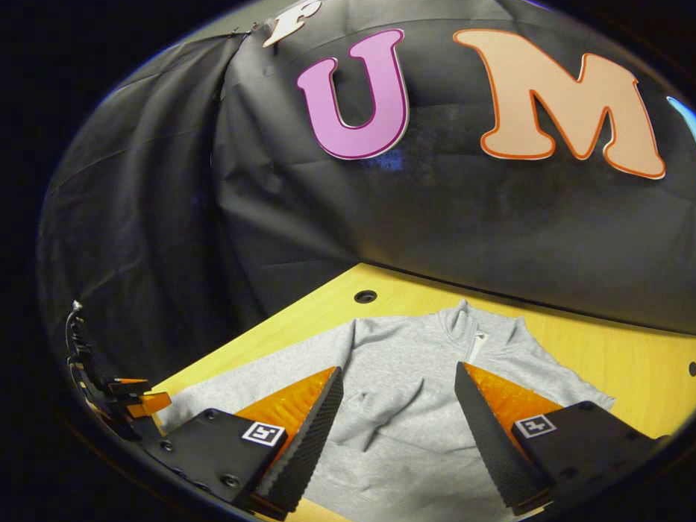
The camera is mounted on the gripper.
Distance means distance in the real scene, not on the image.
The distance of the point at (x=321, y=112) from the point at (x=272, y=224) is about 389 mm.
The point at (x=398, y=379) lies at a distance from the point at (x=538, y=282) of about 331 mm.
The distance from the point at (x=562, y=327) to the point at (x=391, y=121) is 554 mm.
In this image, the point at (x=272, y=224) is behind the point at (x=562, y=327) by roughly 392 mm.
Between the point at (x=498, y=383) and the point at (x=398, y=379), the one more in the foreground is the point at (x=498, y=383).
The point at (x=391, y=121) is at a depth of 360 mm.
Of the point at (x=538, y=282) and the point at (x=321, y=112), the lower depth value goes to the point at (x=538, y=282).
